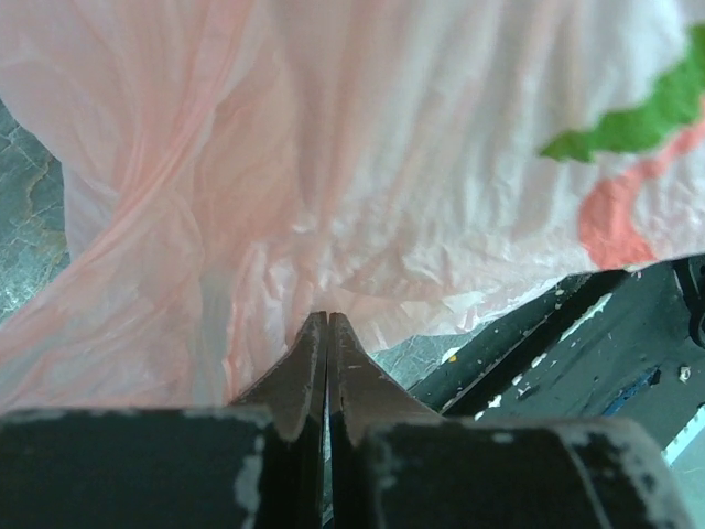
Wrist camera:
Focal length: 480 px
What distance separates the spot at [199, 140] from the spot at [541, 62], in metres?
0.127
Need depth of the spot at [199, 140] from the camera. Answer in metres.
0.159
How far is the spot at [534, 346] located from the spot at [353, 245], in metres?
0.138
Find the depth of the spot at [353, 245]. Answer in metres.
0.174
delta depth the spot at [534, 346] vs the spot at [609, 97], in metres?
0.077
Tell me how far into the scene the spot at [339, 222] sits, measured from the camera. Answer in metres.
0.172
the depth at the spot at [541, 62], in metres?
0.178
